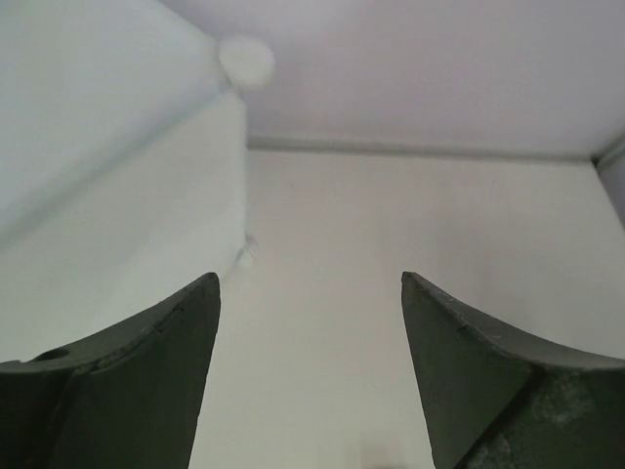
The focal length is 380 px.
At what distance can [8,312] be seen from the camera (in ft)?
0.68

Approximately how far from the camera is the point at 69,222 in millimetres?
204

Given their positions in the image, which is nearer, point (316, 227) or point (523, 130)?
point (316, 227)

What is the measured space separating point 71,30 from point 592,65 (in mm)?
657

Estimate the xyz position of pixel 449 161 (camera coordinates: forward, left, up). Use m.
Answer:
(0.668, -0.237, 0.129)

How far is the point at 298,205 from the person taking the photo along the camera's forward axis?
575 millimetres

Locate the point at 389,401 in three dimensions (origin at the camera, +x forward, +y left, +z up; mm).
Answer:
(468, -91, -205)

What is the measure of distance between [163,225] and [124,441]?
0.23 metres

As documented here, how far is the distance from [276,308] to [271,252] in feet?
0.26

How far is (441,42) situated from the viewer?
50.0 centimetres

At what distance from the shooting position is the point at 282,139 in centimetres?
62.8

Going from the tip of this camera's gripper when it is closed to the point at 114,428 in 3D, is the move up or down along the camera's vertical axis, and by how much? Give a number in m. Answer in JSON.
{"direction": "down", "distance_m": 0.018}

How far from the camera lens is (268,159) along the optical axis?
23.82 inches

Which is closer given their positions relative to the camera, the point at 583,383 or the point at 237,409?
the point at 583,383

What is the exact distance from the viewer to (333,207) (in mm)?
584

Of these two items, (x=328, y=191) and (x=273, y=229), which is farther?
(x=328, y=191)

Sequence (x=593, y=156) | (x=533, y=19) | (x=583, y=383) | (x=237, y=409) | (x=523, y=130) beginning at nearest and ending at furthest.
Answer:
(x=583, y=383), (x=237, y=409), (x=533, y=19), (x=523, y=130), (x=593, y=156)

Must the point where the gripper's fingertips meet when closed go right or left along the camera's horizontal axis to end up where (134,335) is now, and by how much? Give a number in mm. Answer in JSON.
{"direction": "left", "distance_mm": 39}

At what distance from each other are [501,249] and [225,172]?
18.59 inches

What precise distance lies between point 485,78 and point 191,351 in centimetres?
59.7

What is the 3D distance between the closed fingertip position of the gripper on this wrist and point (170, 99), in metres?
0.15

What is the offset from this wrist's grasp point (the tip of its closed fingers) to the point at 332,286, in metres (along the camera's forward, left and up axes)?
(0.374, -0.026, -0.052)

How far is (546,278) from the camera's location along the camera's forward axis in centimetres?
59.0

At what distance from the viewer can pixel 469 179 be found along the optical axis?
2.156 feet

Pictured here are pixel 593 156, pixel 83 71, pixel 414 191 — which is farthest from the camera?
pixel 593 156

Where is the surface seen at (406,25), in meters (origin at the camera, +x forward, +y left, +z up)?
(0.474, -0.115, 0.263)

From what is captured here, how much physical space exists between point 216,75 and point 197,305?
0.579 ft
